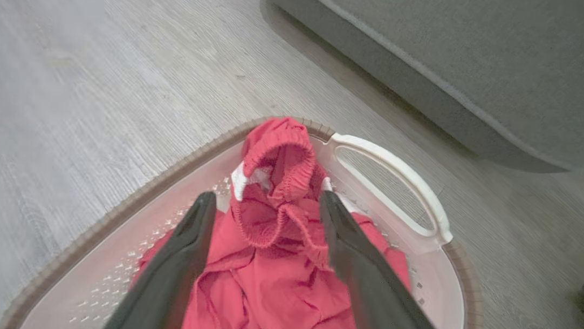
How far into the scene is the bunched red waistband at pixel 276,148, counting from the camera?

19.1 centimeters

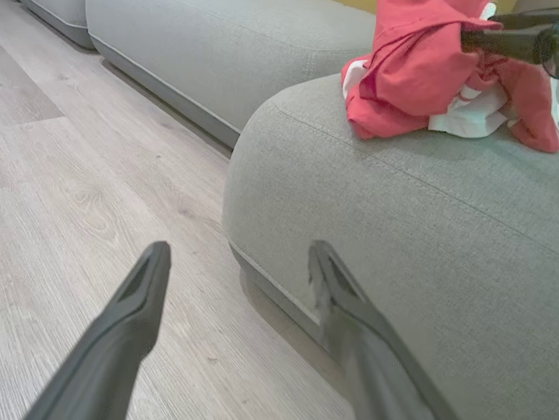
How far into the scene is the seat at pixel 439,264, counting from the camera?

33.2 centimeters

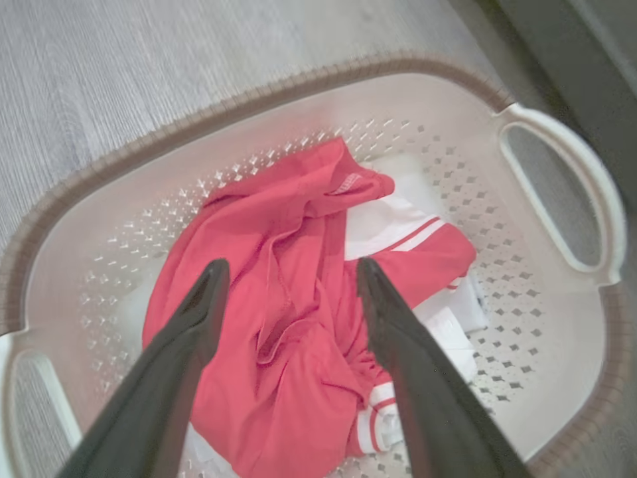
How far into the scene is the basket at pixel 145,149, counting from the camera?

15.9 centimeters

